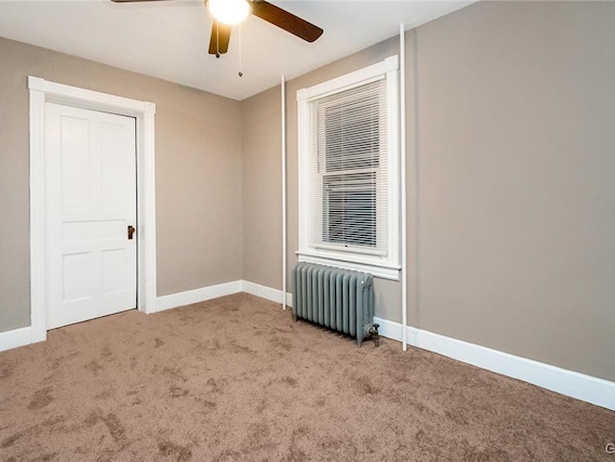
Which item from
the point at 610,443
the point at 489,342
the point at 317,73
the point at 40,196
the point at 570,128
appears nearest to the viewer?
the point at 610,443

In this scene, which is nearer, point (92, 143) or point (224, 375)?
point (224, 375)

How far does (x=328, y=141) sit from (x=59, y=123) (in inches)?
102

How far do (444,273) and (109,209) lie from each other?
3.34 m

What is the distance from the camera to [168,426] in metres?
1.71

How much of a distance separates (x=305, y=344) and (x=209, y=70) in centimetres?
290

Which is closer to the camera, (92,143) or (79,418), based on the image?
(79,418)

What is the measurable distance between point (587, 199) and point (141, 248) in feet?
12.8

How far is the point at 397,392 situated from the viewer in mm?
2055

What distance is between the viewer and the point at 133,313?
3497 mm

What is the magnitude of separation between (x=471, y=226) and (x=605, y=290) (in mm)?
802

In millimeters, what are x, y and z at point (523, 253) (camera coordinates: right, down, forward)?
(1425, 150, 2170)

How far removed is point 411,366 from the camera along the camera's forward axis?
239 centimetres

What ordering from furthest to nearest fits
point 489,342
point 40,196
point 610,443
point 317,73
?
point 317,73
point 40,196
point 489,342
point 610,443

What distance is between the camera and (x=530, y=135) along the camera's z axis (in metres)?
2.11

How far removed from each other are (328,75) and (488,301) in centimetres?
251

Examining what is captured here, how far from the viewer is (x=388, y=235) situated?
283cm

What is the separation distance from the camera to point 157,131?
11.6 feet

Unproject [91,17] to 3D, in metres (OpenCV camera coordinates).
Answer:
(-1.63, -1.60, 2.37)

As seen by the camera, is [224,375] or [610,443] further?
[224,375]

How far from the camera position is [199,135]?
154 inches

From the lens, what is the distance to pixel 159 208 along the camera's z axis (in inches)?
141

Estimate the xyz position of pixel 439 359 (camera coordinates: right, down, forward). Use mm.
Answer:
(1002, 981, 2486)
